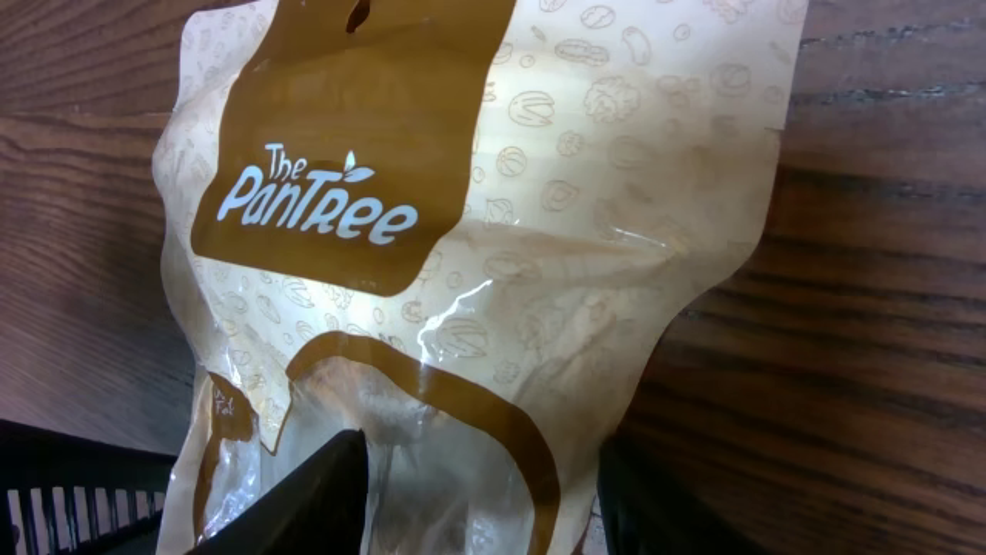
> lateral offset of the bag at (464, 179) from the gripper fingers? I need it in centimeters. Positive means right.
-0.4
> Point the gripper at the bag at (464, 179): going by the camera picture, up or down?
up
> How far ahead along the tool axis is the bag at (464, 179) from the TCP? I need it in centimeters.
0.8
